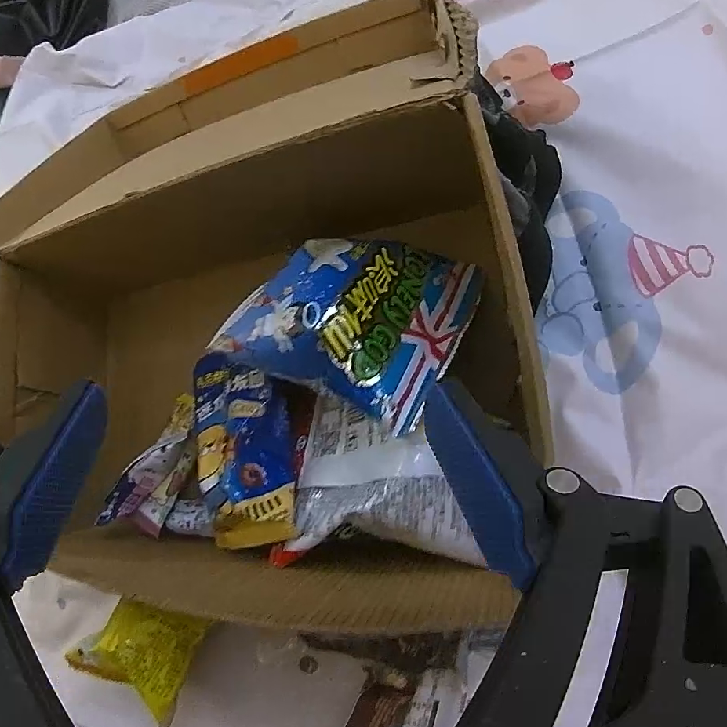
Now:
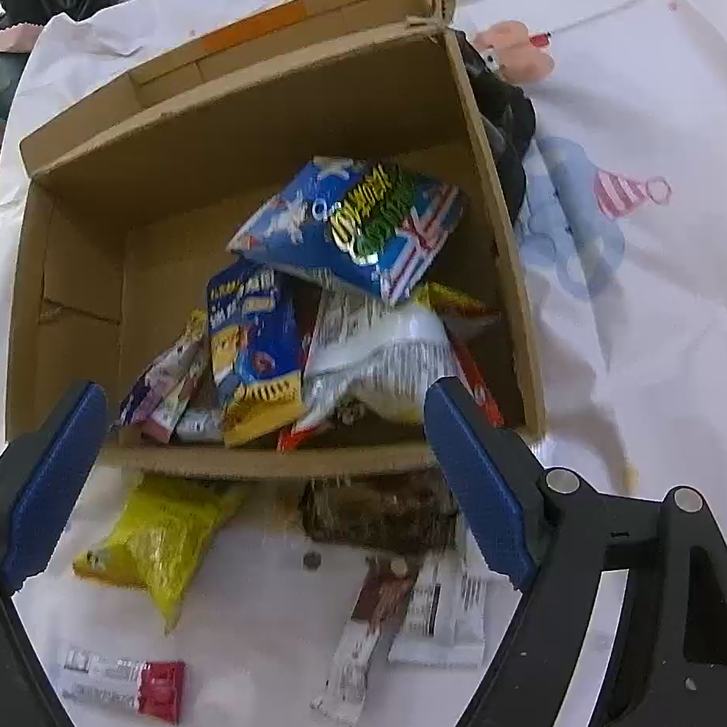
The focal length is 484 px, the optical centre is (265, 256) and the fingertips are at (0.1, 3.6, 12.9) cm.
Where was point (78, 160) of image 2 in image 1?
[43, 238]
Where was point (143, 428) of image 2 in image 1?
[132, 520]
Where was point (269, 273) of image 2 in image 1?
[258, 372]
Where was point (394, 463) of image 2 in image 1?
[394, 594]
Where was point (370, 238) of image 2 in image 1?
[371, 352]
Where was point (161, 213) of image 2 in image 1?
[145, 282]
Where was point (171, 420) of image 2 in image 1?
[160, 514]
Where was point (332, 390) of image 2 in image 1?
[327, 517]
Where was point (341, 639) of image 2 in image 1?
out of view
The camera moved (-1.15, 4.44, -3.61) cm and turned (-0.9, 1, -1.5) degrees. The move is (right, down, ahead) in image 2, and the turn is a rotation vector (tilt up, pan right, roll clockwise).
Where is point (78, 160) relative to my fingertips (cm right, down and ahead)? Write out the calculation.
Same point in image 1: (43, 238)
Lens distortion: too large to triangulate
Estimated depth ≈ 28.9 cm
Right of the camera ≈ -12.0 cm
Down from the camera ≈ -6.2 cm
From the fingertips = (right, down, depth) − fingertips = (-12.0, -6.2, 28.9) − (0.1, 3.6, 12.9) = (-12.1, -9.8, 16.0) cm
Between the fingers? no
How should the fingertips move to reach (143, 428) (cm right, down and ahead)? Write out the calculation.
Same point in image 1: (132, 520)
Lens distortion: too large to triangulate
Estimated depth ≈ 29.6 cm
Right of the camera ≈ -8.0 cm
Down from the camera ≈ 11.3 cm
From the fingertips = (right, down, depth) − fingertips = (-8.0, 11.3, 29.6) − (0.1, 3.6, 12.9) = (-8.1, 7.7, 16.7) cm
Between the fingers? no
